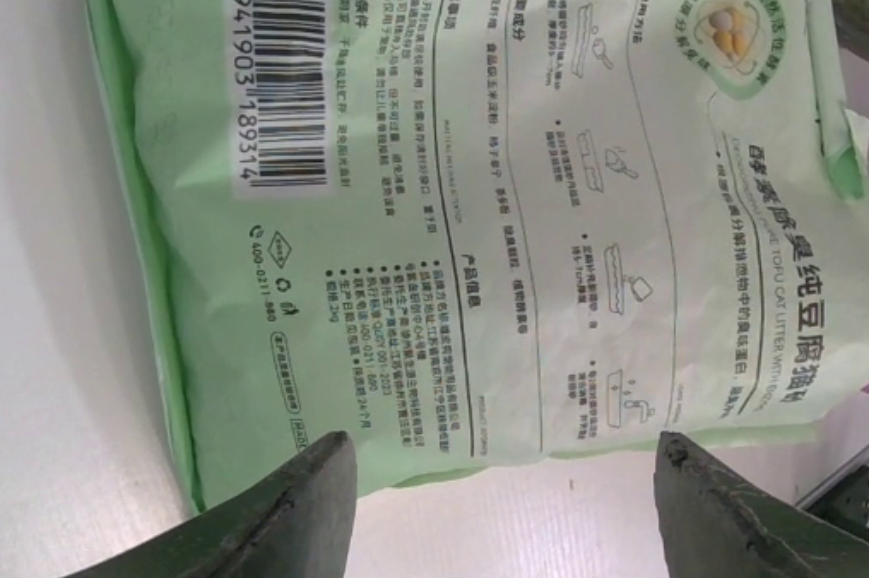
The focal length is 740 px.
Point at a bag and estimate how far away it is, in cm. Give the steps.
Location: (510, 224)
Endpoints: (138, 230), (857, 135)
Apparent size = √((857 − 138)² + (230 − 135)²) = 725 px
Actual size ≈ 28.1 cm
Distance from the camera = focal length × actual size / apparent size = 740 × 28.1 / 725 = 28.7 cm
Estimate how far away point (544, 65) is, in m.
0.257
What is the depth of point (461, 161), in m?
0.256
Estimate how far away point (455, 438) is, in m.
0.254
